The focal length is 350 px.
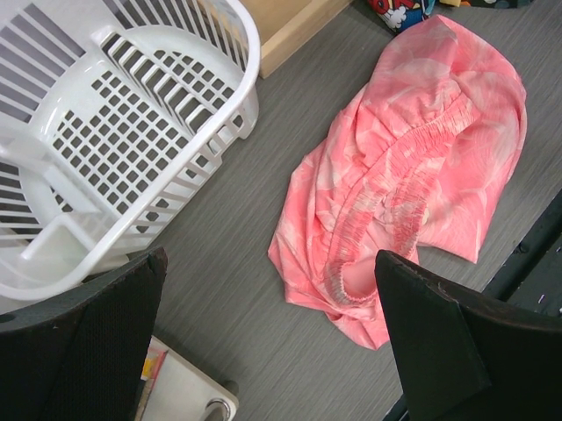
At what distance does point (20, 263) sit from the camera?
39.8cm

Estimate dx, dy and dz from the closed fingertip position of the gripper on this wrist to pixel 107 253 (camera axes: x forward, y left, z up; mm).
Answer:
(201, 175, -23)

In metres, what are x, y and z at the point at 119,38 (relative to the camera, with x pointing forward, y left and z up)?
(0.503, 0.239, 0.257)

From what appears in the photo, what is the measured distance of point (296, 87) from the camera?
1.693 feet

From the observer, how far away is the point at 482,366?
0.244ft

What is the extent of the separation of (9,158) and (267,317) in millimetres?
400

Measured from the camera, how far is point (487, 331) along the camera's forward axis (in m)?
0.072

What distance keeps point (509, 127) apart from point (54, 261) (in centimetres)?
60.1

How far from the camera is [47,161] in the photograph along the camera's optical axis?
1.642 ft

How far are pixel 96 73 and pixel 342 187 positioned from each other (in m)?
0.429

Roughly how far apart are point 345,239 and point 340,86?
0.234 metres

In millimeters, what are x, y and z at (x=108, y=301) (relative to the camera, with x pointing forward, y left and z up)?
(97, 49, -25)

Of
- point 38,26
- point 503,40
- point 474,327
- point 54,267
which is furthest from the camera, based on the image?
point 503,40

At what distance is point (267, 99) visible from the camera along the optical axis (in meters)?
0.518

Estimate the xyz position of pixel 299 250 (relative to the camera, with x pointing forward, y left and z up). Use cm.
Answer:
(45.0, -2.4, -5.0)

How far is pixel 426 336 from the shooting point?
0.330 feet

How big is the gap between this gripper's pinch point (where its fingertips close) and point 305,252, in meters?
0.305

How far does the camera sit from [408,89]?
1.416 feet

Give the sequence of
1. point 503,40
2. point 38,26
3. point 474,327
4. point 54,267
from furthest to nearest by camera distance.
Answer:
1. point 503,40
2. point 38,26
3. point 54,267
4. point 474,327

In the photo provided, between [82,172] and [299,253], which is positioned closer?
[299,253]

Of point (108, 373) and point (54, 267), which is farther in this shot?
point (54, 267)

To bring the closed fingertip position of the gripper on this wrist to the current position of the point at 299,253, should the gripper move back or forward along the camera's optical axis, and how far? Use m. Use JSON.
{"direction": "forward", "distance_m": 0.300}

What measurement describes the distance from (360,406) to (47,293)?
39.7 centimetres

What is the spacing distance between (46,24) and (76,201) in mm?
241

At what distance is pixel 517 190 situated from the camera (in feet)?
1.534

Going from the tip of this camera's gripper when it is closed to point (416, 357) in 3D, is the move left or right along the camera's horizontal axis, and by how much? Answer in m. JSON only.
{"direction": "right", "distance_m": 0.046}

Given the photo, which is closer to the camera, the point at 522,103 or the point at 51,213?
the point at 522,103
